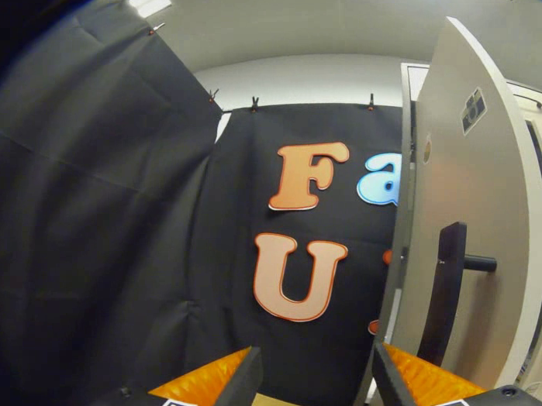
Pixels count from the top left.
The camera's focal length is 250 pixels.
(1) Which is the more distant of the surface at [272, 117] and the surface at [347, 201]?
Solution: surface at [272, 117]
(2) Which is the more distant of the surface at [352, 225] and the surface at [222, 233]?
Solution: surface at [222, 233]
(3) Which is the more distant of the surface at [372, 101] and the surface at [160, 280]?
Solution: surface at [372, 101]
(4) Taking 200 cm as the threshold, is the surface at [285, 205] beyond it from the camera?
Solution: nope
(5) What's the distance between the surface at [372, 101] and the surface at [160, 280], in cm? Just the number.
Solution: 117.9
